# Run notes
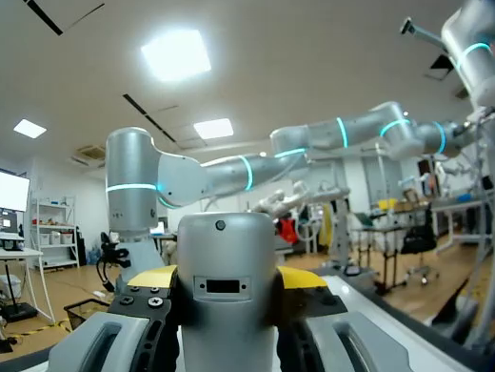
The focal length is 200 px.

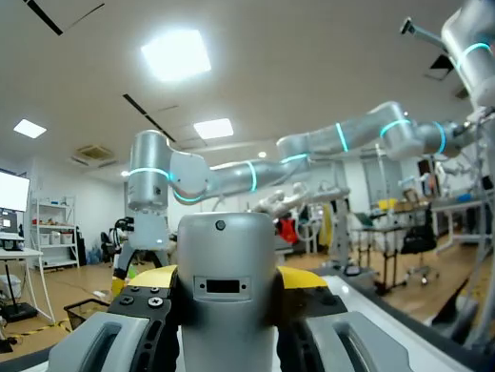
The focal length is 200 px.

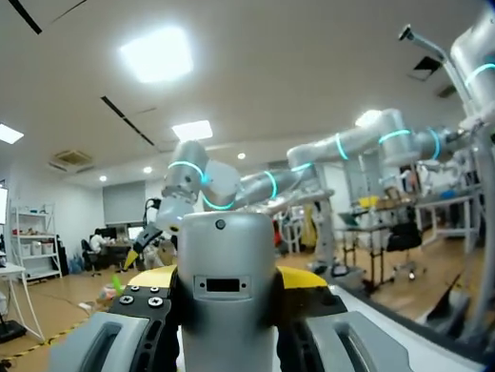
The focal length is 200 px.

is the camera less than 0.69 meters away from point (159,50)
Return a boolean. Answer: false
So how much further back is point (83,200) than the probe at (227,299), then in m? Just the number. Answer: 4.08
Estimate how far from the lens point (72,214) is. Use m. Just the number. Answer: 3.66
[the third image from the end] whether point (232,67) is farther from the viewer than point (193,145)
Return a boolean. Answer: false
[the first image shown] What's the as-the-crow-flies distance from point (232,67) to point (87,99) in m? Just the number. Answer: 1.95
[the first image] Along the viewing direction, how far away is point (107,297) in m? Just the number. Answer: 1.94
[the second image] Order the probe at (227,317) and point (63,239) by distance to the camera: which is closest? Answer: probe at (227,317)
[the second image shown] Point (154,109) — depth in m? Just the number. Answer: 2.52
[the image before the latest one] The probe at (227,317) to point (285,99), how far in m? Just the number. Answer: 3.05
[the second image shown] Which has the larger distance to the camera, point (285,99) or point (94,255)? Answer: point (94,255)
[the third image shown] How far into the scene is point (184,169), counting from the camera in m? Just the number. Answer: 0.49
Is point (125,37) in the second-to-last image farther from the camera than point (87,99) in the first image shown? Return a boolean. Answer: false
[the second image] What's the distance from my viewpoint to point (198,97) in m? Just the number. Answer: 2.50
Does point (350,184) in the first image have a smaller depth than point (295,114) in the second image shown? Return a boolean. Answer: false
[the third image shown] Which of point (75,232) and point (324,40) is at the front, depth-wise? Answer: point (324,40)
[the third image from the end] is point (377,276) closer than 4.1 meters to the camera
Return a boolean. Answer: true
